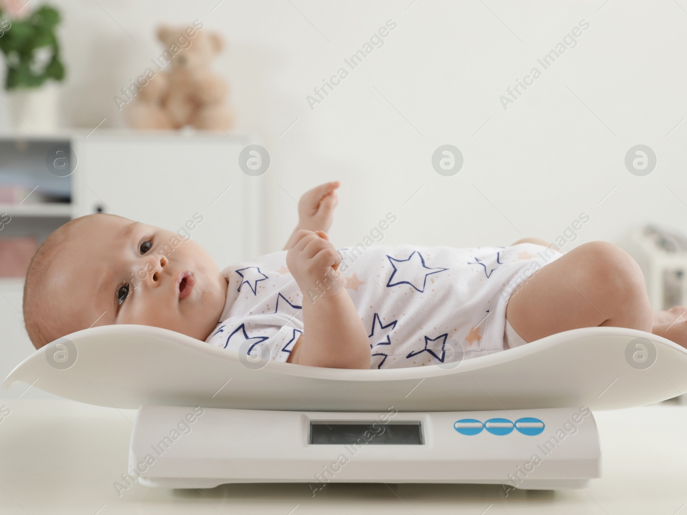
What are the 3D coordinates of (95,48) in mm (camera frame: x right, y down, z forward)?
(-1052, -888, 2565)

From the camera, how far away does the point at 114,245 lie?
0.83 metres

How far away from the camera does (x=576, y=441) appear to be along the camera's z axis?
532mm

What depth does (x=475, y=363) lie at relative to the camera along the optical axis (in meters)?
0.51

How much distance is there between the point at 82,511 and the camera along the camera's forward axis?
19.7 inches

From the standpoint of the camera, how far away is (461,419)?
555 mm

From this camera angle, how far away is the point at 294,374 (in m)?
0.52

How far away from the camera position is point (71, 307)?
2.60ft

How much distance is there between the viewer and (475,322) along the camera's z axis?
75cm

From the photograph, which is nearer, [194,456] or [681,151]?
[194,456]

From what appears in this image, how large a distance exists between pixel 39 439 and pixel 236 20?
2.14 meters

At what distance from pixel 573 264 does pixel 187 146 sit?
1780 millimetres

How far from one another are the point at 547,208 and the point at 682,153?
59cm

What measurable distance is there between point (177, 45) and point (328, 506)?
7.18 feet

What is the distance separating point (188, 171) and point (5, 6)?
3.17 feet

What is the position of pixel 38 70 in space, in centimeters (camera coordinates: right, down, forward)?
(-121, -74, 239)

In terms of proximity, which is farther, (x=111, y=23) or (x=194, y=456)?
(x=111, y=23)

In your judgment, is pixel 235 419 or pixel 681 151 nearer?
pixel 235 419

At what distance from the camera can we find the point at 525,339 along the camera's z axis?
0.72m

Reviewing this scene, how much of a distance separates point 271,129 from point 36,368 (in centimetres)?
207

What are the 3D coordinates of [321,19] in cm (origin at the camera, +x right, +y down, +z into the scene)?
(-9, -98, 247)
